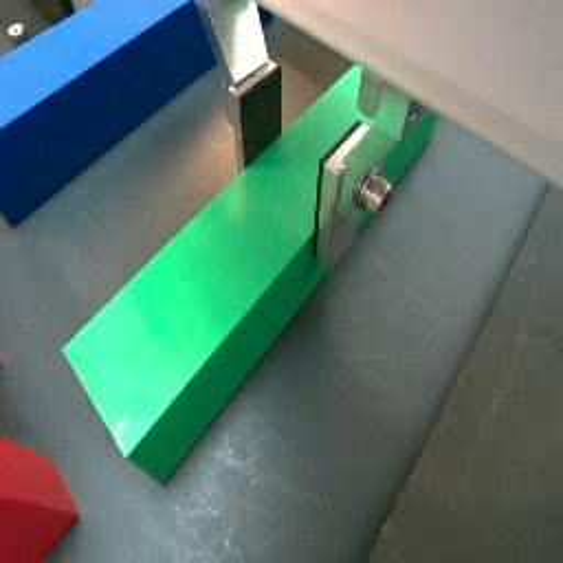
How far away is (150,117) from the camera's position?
0.207 meters

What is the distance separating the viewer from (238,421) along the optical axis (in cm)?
13.8

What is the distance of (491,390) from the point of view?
12.5 centimetres

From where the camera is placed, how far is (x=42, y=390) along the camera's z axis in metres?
0.141

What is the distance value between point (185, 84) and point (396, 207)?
5.59 inches

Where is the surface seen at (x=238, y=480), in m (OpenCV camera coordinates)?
(-0.014, 0.057, 0.129)

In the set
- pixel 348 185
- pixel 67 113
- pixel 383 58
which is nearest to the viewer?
pixel 383 58

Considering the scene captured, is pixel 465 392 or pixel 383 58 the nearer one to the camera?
pixel 383 58

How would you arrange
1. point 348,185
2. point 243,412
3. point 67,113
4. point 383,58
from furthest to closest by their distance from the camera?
point 67,113
point 243,412
point 348,185
point 383,58

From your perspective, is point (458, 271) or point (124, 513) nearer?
point (124, 513)

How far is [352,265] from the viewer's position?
0.554 feet

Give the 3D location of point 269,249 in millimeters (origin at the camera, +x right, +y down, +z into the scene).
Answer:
(-2, -10, 140)

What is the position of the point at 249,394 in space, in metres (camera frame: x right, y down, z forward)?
(-0.011, 0.035, 0.142)

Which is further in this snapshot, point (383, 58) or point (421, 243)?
point (421, 243)

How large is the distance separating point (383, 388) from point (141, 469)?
9.8 cm

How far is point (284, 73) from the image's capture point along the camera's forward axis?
0.745 feet

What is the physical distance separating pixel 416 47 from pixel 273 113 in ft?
0.339

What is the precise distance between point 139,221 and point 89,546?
0.109 meters

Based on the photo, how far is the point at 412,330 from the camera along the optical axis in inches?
6.13

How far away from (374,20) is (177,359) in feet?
0.320

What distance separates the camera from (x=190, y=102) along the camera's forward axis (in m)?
0.213

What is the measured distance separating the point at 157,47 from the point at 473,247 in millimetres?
188

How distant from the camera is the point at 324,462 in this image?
13.3 cm
